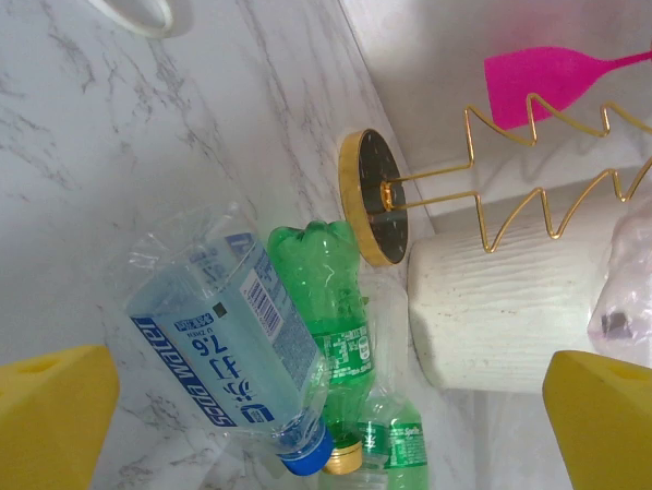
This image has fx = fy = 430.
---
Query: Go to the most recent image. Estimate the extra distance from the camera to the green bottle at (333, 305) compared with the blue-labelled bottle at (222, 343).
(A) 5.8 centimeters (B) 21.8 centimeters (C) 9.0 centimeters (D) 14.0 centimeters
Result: (C)
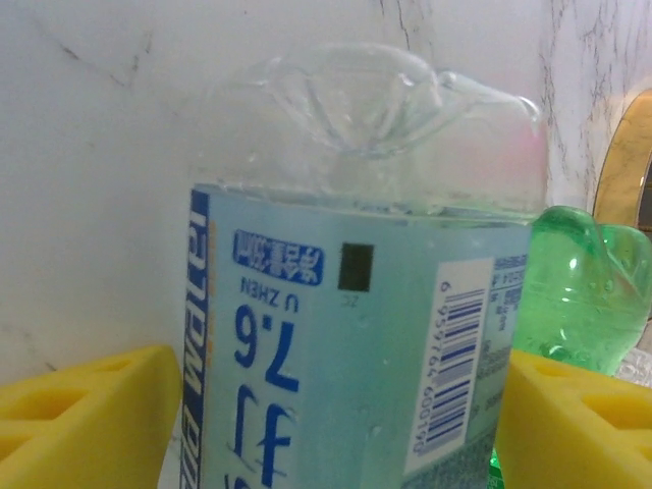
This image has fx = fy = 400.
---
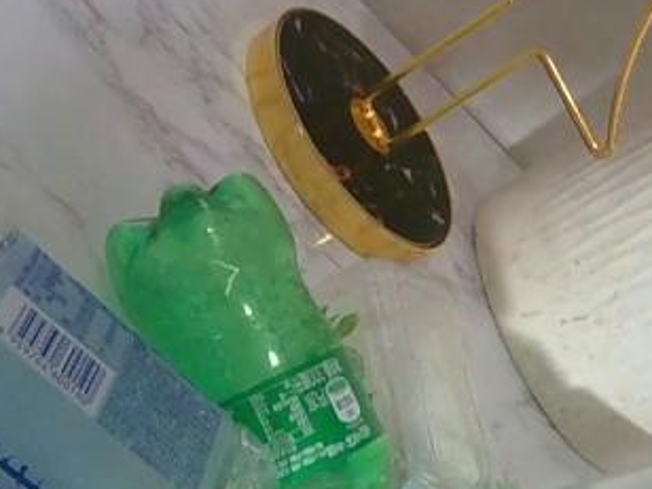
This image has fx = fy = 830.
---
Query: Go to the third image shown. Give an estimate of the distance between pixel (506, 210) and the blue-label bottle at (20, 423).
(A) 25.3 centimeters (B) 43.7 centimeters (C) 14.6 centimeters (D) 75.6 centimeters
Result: (B)
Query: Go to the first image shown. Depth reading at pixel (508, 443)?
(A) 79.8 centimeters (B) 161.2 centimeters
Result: (A)
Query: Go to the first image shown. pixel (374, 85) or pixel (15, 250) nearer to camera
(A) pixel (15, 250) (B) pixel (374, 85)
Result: (A)
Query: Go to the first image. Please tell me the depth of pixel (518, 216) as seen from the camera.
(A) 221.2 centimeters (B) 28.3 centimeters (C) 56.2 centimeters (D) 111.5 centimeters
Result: (C)
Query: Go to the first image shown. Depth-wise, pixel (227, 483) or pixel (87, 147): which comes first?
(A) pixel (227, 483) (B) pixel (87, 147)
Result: (B)
